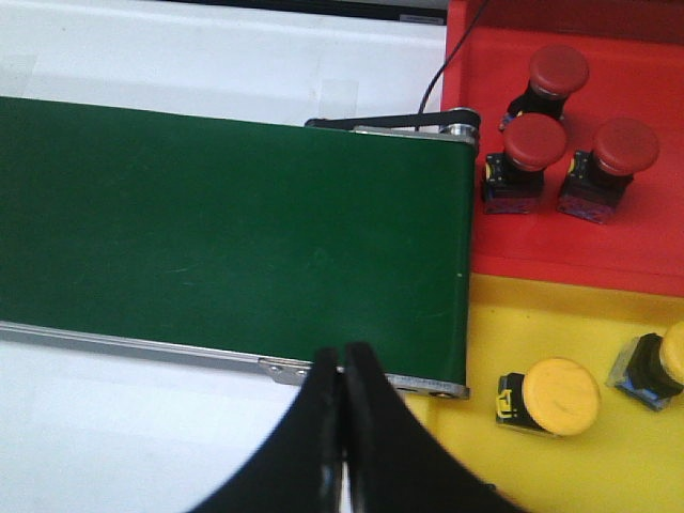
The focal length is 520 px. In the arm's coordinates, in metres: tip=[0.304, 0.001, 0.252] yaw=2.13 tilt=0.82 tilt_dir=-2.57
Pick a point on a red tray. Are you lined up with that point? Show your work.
Red tray: at (635, 251)
Where the gripper would land if lowered straight down: (357, 465)
Error right in the image ≈ 0.198 m
Error up in the image ≈ 0.134 m
Image right, in the arm's axes = (cos(yaw), sin(yaw)) = (cos(2.13), sin(2.13)) = (-0.531, 0.848)
Image up, in the arm's axes = (-sin(yaw), cos(yaw)) = (-0.848, -0.531)
Move = error right * image right + error up * image up = 0.198 * (-0.531, 0.848) + 0.134 * (-0.848, -0.531) = (-0.219, 0.097) m
Target = tip + move = (0.304, 0.001) + (-0.219, 0.097) = (0.085, 0.098) m
Distance to move = sqrt((-0.219)^2 + 0.097^2) = 0.240 m
Lined up (within 0.02 m)? 0.240 >= 0.02, so no
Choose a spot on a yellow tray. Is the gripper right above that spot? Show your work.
Yellow tray: at (623, 467)
Where the gripper would land if lowered straight down: (357, 465)
Error right in the image ≈ 0.159 m
Error up in the image ≈ -0.004 m
Image right, in the arm's axes = (cos(yaw), sin(yaw)) = (cos(2.13), sin(2.13)) = (-0.531, 0.848)
Image up, in the arm's axes = (-sin(yaw), cos(yaw)) = (-0.848, -0.531)
Move = error right * image right + error up * image up = 0.159 * (-0.531, 0.848) + (-0.004) * (-0.848, -0.531) = (-0.081, 0.137) m
Target = tip + move = (0.304, 0.001) + (-0.081, 0.137) = (0.223, 0.138) m
Distance to move = sqrt((-0.081)^2 + 0.137^2) = 0.159 m
Lined up (within 0.02 m)? 0.159 >= 0.02, so no
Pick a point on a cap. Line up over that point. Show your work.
Cap: at (561, 395)
Where the gripper would land if lowered straight down: (357, 465)
Error right in the image ≈ 0.102 m
Error up in the image ≈ 0.025 m
Image right, in the arm's axes = (cos(yaw), sin(yaw)) = (cos(2.13), sin(2.13)) = (-0.531, 0.848)
Image up, in the arm's axes = (-sin(yaw), cos(yaw)) = (-0.848, -0.531)
Move = error right * image right + error up * image up = 0.102 * (-0.531, 0.848) + 0.025 * (-0.848, -0.531) = (-0.075, 0.073) m
Target = tip + move = (0.304, 0.001) + (-0.075, 0.073) = (0.229, 0.074) m
Distance to move = sqrt((-0.075)^2 + 0.073^2) = 0.105 m
Lined up already (within 0.02 m)? 0.105 >= 0.02, so no
